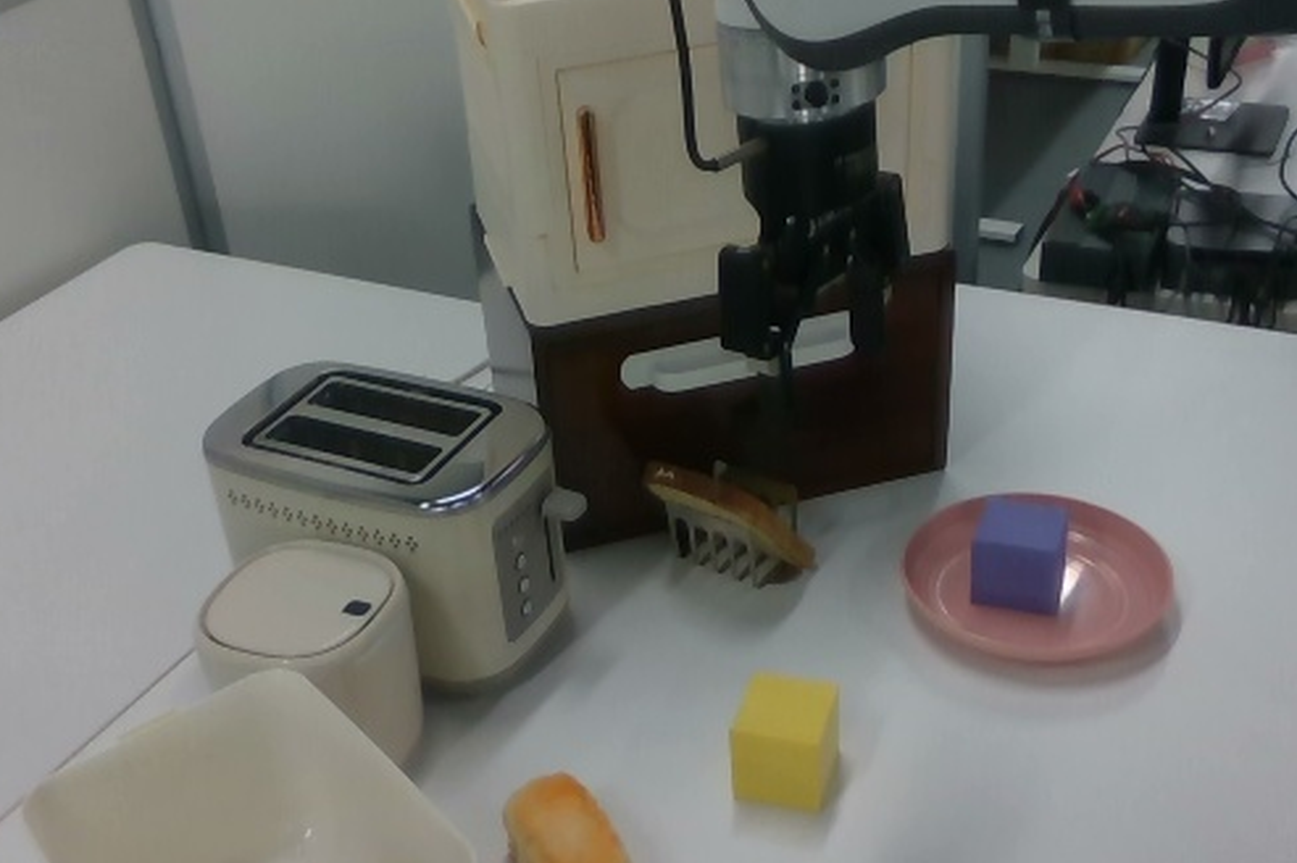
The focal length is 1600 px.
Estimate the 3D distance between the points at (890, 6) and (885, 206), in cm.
26.4
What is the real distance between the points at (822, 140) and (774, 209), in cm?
4.6
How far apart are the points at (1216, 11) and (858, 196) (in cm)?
26.7
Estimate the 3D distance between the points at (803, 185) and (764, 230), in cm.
3.7
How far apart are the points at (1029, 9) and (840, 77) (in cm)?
18.0
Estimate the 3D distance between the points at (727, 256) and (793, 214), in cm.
4.2
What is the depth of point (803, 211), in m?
0.857
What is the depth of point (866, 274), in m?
0.948
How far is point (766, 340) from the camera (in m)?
0.869
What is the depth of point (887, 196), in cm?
92.7
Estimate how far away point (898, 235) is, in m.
0.942
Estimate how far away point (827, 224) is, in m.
0.888
